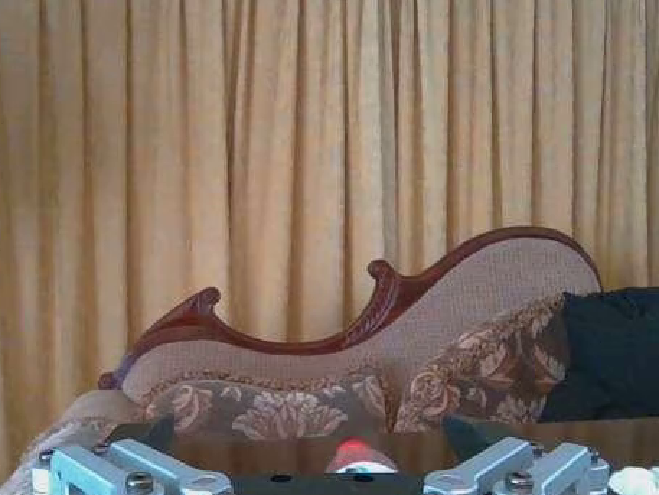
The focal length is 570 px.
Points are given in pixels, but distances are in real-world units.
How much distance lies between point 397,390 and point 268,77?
1354 mm

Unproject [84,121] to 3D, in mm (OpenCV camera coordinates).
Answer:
(-947, -485, 2160)

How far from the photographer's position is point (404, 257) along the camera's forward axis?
8.086 ft

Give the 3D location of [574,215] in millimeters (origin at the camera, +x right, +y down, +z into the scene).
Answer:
(1079, -135, 2629)

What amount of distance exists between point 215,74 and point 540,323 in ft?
4.934

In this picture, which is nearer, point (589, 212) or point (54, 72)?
point (54, 72)

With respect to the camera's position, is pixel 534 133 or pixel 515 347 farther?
pixel 534 133

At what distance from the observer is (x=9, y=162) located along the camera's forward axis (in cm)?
209.4

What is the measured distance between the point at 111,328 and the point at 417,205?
1365 millimetres

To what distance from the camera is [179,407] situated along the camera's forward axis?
142.9 cm

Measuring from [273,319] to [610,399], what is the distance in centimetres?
131.6

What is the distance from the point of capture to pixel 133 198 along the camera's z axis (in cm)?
220.9

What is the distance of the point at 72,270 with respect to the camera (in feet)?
7.056

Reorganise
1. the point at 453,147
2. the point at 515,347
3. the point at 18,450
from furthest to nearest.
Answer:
the point at 453,147, the point at 18,450, the point at 515,347

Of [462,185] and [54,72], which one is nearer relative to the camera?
[54,72]

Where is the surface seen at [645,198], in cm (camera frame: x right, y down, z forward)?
(138.8, -21.0, 265.0)

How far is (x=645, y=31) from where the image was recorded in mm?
2712

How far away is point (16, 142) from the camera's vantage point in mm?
2101

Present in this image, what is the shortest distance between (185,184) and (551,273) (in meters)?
1.386

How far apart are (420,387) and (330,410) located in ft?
0.868

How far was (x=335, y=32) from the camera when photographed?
2381mm

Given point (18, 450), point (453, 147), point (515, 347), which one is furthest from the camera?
point (453, 147)

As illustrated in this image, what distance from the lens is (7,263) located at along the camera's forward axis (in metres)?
2.085
